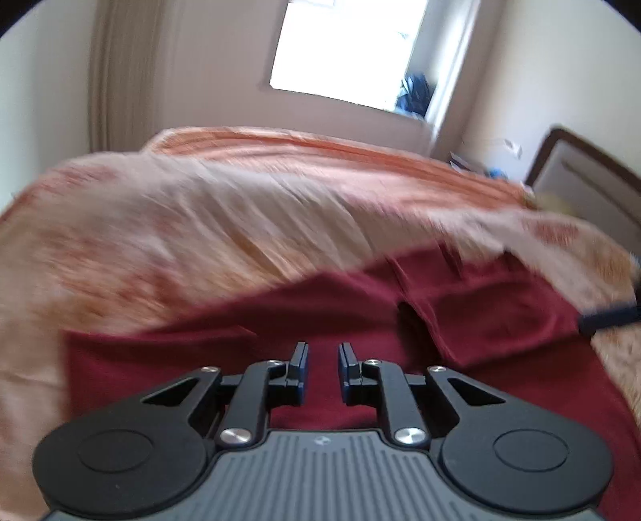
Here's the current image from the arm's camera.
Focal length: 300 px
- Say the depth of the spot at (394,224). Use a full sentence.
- The camera sees the spot at (394,224) at a depth of 0.38 m.
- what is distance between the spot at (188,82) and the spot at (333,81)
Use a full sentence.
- The estimated distance from the spot at (333,81) to the spot at (188,82) is 1.29 m.
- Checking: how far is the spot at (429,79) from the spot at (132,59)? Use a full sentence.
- The segment joining the spot at (429,79) and the spot at (132,59) has a length of 2.72 m.
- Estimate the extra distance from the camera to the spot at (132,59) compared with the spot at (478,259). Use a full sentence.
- Taking the spot at (478,259) as the reference, the spot at (132,59) is farther away by 0.85 m.
